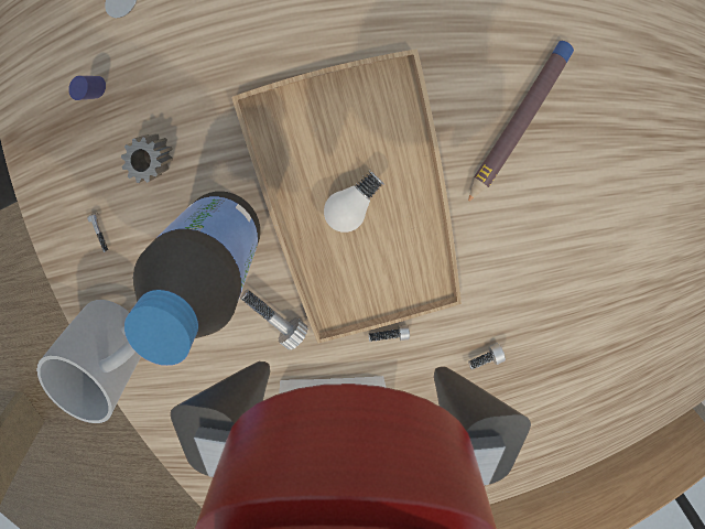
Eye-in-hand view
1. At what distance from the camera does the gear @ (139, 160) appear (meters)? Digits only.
0.208
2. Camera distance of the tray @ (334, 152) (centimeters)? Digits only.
22.7
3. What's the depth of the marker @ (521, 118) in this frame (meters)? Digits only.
0.218
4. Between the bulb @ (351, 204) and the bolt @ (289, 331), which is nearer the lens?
bulb
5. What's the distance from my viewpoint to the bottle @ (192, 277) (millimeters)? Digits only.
148
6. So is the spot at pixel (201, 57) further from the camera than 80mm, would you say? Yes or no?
yes
